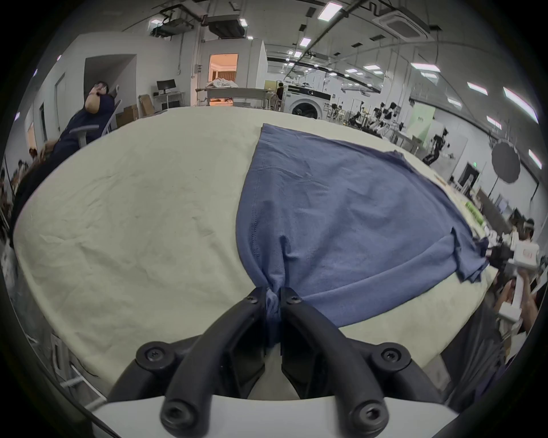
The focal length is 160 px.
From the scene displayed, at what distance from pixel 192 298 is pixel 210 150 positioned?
250 millimetres

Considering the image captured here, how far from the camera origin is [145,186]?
0.534ft

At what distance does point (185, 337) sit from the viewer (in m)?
0.07

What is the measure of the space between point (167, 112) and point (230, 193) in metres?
0.88

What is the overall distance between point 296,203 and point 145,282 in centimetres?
16.8

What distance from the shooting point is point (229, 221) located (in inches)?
5.84

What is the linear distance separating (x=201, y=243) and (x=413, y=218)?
0.33 m

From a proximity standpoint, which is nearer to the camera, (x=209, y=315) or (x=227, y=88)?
(x=209, y=315)

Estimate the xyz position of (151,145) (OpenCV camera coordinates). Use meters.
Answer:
(-0.265, -0.161, 0.260)

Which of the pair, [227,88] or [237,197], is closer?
[237,197]

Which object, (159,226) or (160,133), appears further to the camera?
(160,133)

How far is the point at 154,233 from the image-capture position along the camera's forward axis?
120 mm

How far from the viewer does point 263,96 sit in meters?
1.68

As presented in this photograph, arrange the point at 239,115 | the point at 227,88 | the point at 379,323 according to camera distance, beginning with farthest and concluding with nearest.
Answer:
the point at 227,88 > the point at 239,115 > the point at 379,323

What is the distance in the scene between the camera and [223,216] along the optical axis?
15.1 centimetres

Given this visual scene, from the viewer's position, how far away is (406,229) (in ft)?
0.67

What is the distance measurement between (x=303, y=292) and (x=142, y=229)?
160 millimetres

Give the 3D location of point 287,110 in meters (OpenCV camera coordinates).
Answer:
(0.167, -1.421, 1.794)

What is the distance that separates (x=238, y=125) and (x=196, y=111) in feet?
1.43

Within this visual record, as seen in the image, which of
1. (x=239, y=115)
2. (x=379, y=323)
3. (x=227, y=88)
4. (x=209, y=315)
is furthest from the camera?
(x=227, y=88)

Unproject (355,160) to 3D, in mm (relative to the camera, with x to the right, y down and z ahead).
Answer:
(195, -141, 342)

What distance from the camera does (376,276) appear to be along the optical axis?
5.79 inches

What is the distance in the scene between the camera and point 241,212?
15.9cm
